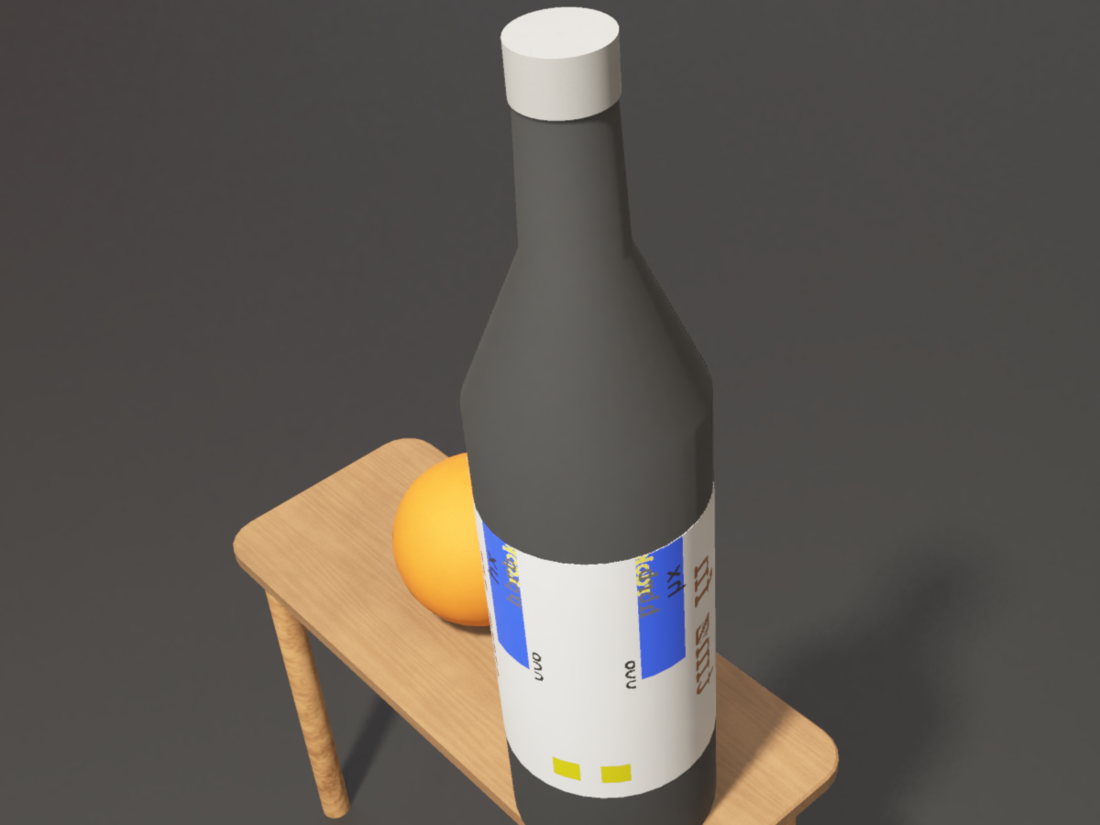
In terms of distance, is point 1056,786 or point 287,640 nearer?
point 287,640

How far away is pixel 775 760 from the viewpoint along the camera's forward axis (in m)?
0.579

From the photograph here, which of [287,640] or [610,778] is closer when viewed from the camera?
[610,778]

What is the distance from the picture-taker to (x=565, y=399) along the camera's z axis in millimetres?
427

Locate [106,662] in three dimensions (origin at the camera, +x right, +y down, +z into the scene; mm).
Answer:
(-257, 145, 892)

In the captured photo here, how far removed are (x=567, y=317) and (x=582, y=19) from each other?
0.079 metres

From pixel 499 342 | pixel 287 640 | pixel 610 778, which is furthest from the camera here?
pixel 287 640

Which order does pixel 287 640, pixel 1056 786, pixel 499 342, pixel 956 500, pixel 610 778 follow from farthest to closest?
pixel 956 500 > pixel 1056 786 > pixel 287 640 > pixel 610 778 > pixel 499 342

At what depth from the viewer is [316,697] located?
29.11 inches

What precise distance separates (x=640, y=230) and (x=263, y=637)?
48.4 centimetres

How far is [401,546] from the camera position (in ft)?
2.030

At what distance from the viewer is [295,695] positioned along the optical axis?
0.737 m

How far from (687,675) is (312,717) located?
0.979ft

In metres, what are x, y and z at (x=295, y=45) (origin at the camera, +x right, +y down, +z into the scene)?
(-0.254, -0.366, 1.533)

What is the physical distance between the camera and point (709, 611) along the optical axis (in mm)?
500

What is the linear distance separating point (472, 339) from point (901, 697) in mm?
431

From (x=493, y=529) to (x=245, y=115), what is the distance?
1.038 meters

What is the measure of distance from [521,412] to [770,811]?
0.213 meters

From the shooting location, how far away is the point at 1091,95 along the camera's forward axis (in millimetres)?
1335

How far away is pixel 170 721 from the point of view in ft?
2.798

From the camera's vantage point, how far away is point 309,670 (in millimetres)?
727

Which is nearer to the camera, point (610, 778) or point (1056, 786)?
point (610, 778)

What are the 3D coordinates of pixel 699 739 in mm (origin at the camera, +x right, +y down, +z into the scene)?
(51, 112, 528)
